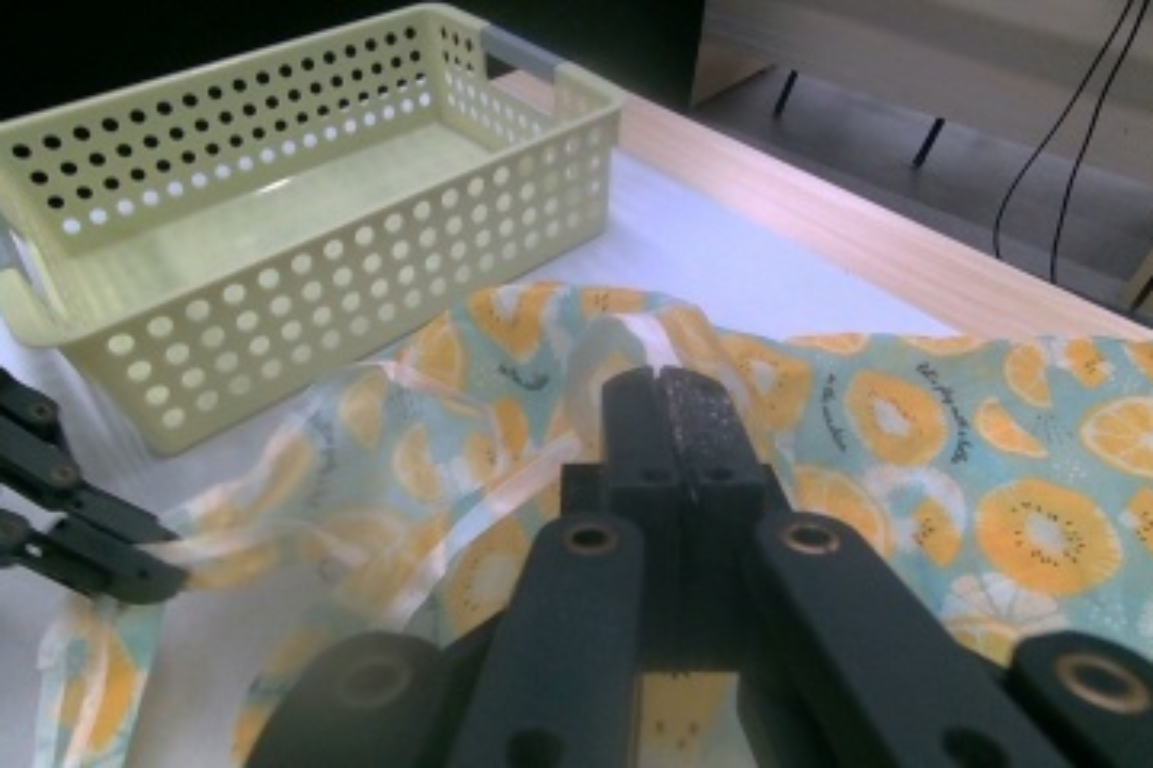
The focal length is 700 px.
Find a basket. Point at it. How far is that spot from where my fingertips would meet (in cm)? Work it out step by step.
Where the fingertips would meet: pixel (649, 423), depth ≈ 11.2 cm
Basket: pixel (315, 241), depth ≈ 29.4 cm
Forward = object depth − fingertip depth = 29.4 − 11.2 = 18.2 cm
Right of the fingertips ≈ -12.7 cm
Down from the fingertips ≈ -6.6 cm
Distance = √(forward² + right² + down²) = √(18.2² + (-12.7)² + (-6.6)²) = 23.2 cm
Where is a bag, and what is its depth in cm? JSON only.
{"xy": [1042, 465], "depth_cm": 28.5}
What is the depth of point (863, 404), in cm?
31.1
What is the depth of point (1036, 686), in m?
0.051
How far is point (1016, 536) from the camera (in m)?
0.264
